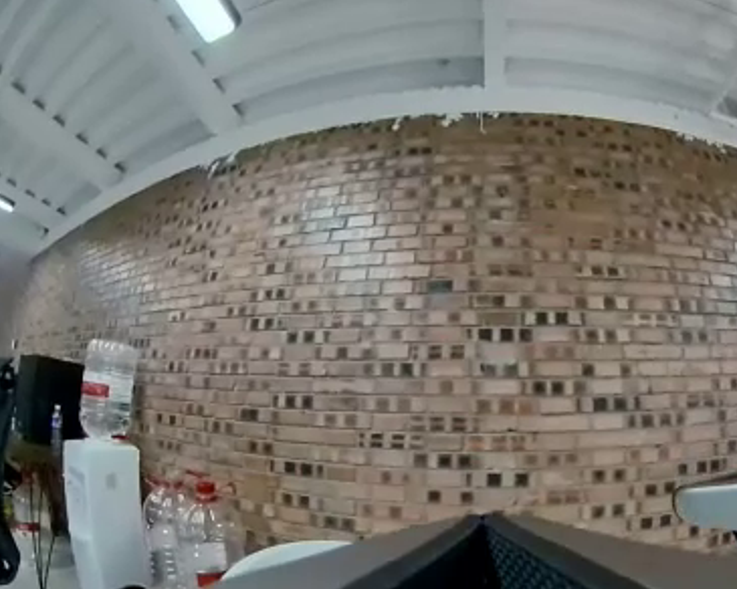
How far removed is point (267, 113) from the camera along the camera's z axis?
7.100 ft

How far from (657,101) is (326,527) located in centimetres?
289.6

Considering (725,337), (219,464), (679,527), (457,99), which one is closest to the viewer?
(679,527)

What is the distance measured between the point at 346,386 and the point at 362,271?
459 mm

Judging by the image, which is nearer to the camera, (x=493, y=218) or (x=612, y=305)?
(x=612, y=305)

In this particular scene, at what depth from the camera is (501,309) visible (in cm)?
102.2

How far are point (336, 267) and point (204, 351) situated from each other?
0.749 m

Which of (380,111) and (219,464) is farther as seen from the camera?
(380,111)

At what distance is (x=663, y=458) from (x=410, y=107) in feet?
6.534

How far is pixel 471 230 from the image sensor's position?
3.863ft

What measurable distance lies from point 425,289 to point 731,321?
4.218 ft

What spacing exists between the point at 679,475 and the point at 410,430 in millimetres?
1010

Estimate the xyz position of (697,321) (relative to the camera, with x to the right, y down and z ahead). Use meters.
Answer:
(1.213, 0.044, 0.719)

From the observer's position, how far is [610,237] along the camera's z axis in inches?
38.05

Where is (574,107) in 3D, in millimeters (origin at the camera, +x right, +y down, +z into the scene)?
(966, -1038, 1268)

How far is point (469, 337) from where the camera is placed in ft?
3.373

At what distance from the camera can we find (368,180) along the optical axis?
1.453m

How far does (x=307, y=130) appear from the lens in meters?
1.759

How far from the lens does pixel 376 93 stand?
6.252ft

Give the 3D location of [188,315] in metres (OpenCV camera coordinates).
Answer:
(-0.921, 0.080, 1.575)

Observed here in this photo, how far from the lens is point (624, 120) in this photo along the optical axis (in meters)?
1.151

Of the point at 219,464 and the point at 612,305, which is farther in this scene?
the point at 219,464

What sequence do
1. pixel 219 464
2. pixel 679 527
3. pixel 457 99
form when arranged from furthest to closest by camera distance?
pixel 457 99 → pixel 219 464 → pixel 679 527
